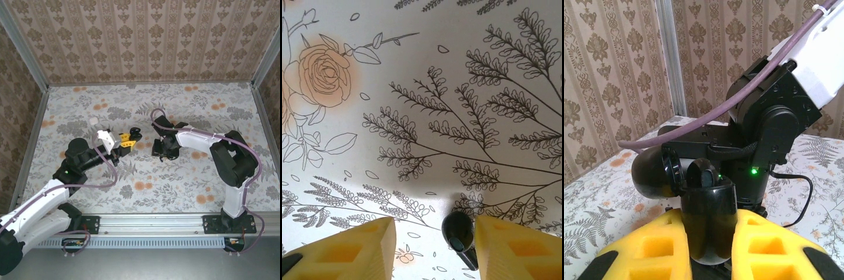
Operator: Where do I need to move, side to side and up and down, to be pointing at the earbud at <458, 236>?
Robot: Right: 10 millimeters / down: 5 millimeters.
